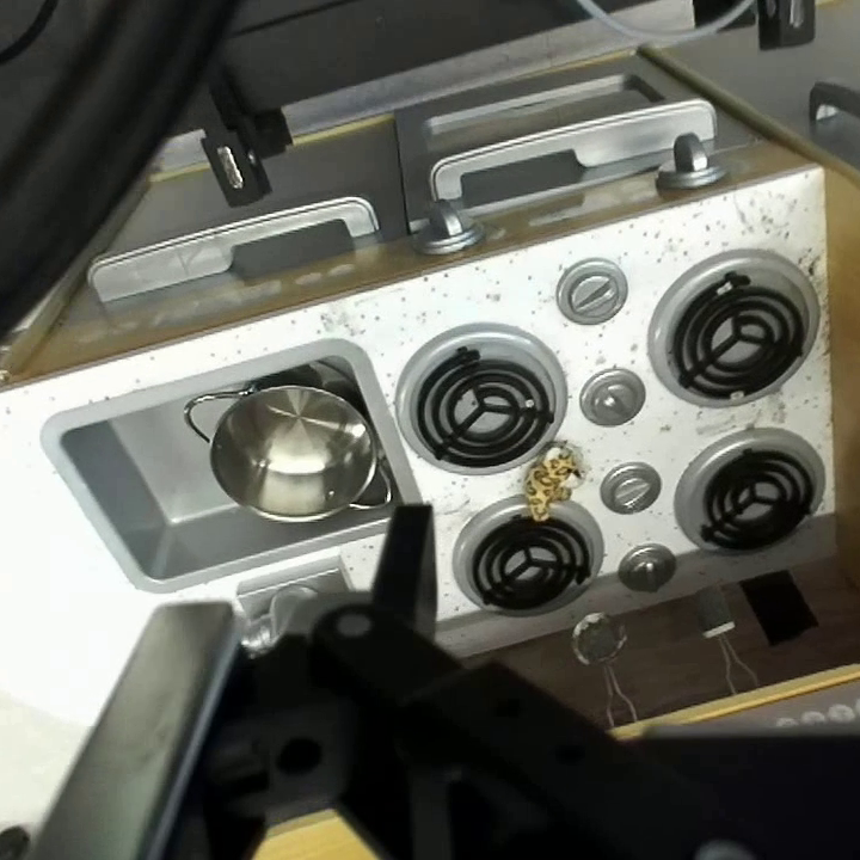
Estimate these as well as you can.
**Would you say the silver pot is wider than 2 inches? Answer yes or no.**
yes

